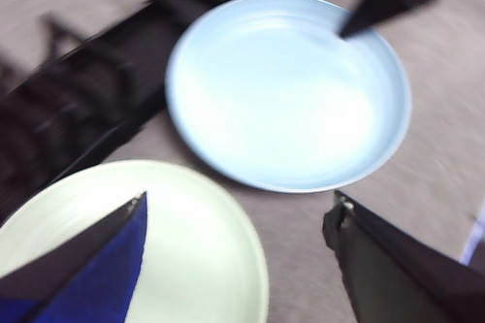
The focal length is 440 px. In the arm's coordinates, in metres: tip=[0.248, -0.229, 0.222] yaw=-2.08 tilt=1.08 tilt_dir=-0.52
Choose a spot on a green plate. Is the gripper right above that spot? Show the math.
Green plate: pixel (176, 264)
Going straight down, the gripper lands: below the image
Gap right in the image: about -0.047 m
Gap up in the image: about 0.070 m
Image right, in the arm's axes = (cos(yaw), sin(yaw)) = (cos(-2.08), sin(-2.08)) = (-0.487, -0.873)
Image up, in the arm's axes = (-sin(yaw), cos(yaw)) = (0.873, -0.487)
Move = gap right * image right + gap up * image up = -0.047 * (-0.487, -0.873) + 0.070 * (0.873, -0.487) = (0.084, 0.007) m
Target = tip + move = (0.248, -0.229) + (0.084, 0.007) = (0.332, -0.222) m
Distance to move = sqrt(0.084^2 + 0.007^2) = 0.084 m
Lined up (within 0.02 m)? 0.084 >= 0.02, so no
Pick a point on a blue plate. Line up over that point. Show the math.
Blue plate: pixel (286, 88)
Going straight down, the gripper lands: below the image
Gap right in the image: about 0.049 m
Gap up in the image: about 0.250 m
Image right, in the arm's axes = (cos(yaw), sin(yaw)) = (cos(-2.08), sin(-2.08)) = (-0.487, -0.873)
Image up, in the arm's axes = (-sin(yaw), cos(yaw)) = (0.873, -0.487)
Move = gap right * image right + gap up * image up = 0.049 * (-0.487, -0.873) + 0.250 * (0.873, -0.487) = (0.194, -0.165) m
Target = tip + move = (0.248, -0.229) + (0.194, -0.165) = (0.442, -0.394) m
Distance to move = sqrt(0.194^2 + (-0.165)^2) = 0.255 m
Lined up to begin with (within 0.02 m)? 0.255 >= 0.02, so no
